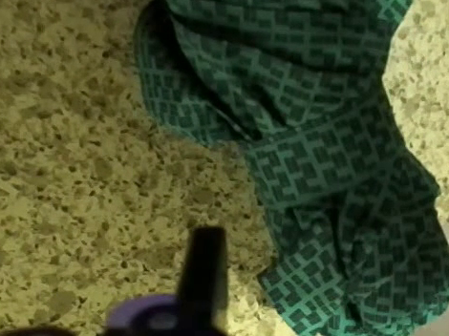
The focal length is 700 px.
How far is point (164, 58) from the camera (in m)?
0.24
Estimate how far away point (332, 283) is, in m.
0.23
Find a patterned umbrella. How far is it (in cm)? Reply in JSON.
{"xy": [267, 29], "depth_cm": 21.1}
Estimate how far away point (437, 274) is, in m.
0.24
